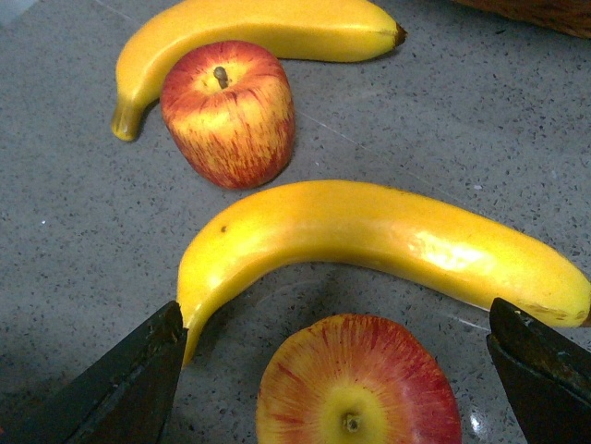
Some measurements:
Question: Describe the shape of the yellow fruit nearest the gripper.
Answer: Long and curved

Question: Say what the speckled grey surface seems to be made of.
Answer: It seems to be made of stone or a stone-like material.

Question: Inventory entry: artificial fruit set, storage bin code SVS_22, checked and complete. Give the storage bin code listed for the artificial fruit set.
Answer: The storage bin code is SVS_22.

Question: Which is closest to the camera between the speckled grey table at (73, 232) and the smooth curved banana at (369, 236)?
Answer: the smooth curved banana

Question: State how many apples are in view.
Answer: There are two apples in view.

